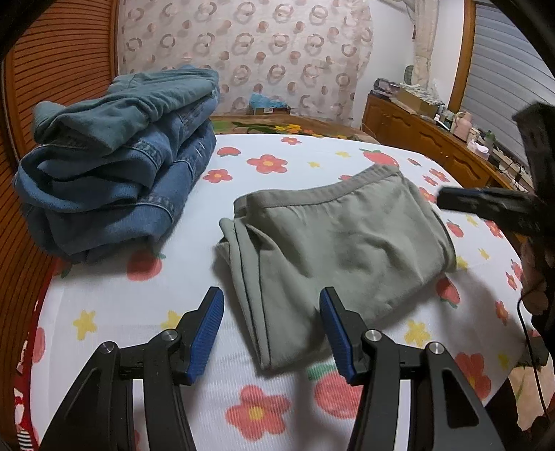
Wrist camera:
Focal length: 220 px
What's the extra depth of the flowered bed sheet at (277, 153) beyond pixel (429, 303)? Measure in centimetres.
approximately 16.1 centimetres

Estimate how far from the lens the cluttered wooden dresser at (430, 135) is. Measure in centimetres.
approximately 126.5 centimetres

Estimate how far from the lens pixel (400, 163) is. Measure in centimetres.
approximately 37.9 centimetres

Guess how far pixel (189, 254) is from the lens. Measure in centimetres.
approximately 16.8 centimetres

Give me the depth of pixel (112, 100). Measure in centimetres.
approximately 11.4 centimetres

